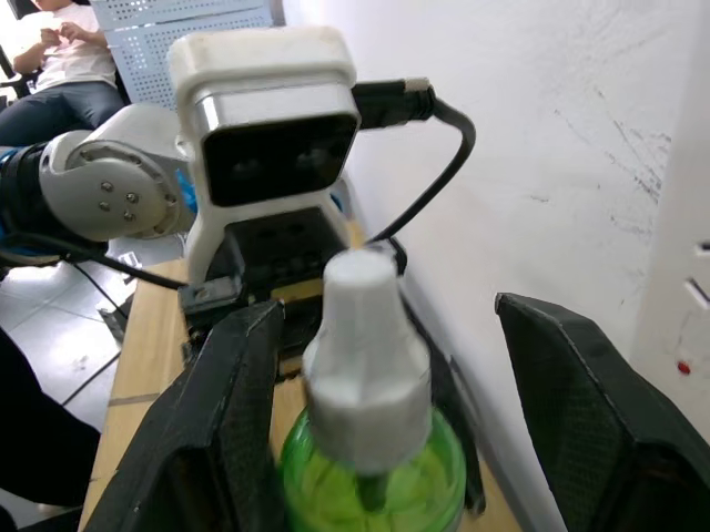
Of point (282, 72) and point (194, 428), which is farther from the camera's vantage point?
point (282, 72)

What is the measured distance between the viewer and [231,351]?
0.077m

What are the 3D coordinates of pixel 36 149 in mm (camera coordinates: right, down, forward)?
(-163, -59, 219)

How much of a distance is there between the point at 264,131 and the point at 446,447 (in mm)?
84

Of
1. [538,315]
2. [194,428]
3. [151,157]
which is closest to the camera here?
[194,428]

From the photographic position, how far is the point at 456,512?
9.3 cm

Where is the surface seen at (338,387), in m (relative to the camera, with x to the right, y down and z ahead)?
(-0.003, 0.022, 0.078)

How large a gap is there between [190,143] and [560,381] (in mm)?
104

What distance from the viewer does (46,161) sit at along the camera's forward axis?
20.6cm

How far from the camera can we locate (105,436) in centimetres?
37.1

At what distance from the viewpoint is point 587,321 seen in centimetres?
8.1

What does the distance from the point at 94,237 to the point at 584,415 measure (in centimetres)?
23.7

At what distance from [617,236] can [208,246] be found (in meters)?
0.169

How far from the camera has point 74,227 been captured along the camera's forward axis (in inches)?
8.60

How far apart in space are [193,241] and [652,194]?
0.173 meters

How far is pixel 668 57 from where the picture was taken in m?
0.145

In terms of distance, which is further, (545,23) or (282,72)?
(545,23)

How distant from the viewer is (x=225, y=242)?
5.84 inches

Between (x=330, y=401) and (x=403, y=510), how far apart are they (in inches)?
1.19

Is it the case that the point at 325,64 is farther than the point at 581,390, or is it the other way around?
the point at 325,64

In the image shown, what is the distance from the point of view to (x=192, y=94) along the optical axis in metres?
0.102

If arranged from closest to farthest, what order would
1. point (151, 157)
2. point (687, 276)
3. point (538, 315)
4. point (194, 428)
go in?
point (194, 428) < point (538, 315) < point (687, 276) < point (151, 157)

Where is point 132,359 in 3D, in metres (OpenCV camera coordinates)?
(-0.227, 0.097, 0.441)
